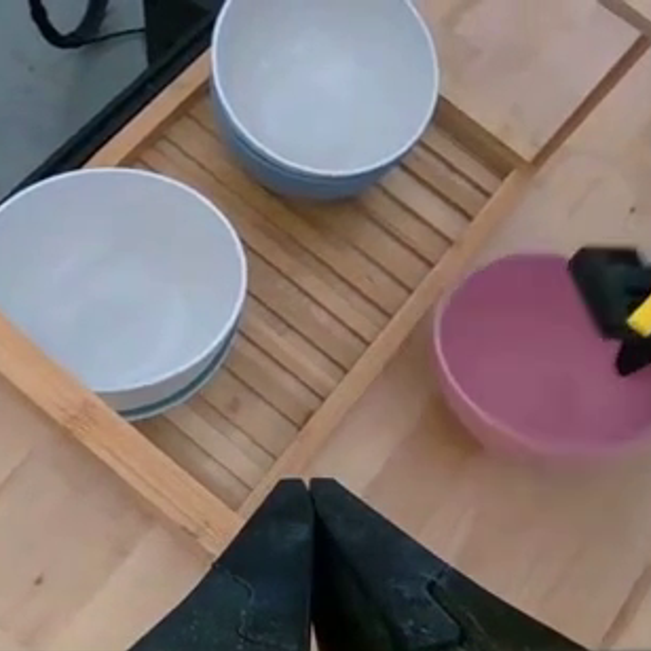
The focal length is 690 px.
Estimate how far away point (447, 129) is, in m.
0.54
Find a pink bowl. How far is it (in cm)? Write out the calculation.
Location: (540, 398)
Edges: (455, 290), (630, 446)
Span in pixels = √((630 - 455)² + (446 - 290)²) = 234 px
True span ≈ 14.5 cm
Distance from the camera = focal length · true span / span in pixels = 690 · 14.5 / 234 = 42.8 cm
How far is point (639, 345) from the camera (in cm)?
42.2
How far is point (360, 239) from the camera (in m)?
0.51
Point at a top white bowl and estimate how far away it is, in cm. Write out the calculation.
Location: (324, 62)
Edges: (216, 88), (438, 88)
Span in pixels = 438 - 216 = 222 px
True span ≈ 14.2 cm
Distance from the camera = focal length · true span / span in pixels = 690 · 14.2 / 222 = 44.1 cm
